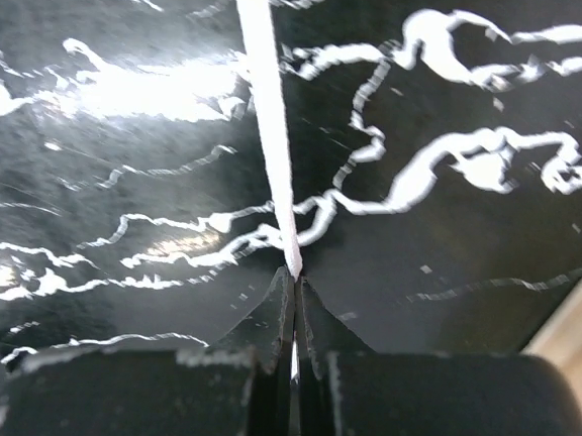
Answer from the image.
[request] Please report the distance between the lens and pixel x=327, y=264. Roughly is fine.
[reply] 6 in.
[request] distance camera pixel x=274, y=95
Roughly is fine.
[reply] 5 in.
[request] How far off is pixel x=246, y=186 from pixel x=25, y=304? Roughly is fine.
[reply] 4 in.
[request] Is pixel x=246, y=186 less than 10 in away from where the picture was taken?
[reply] Yes.
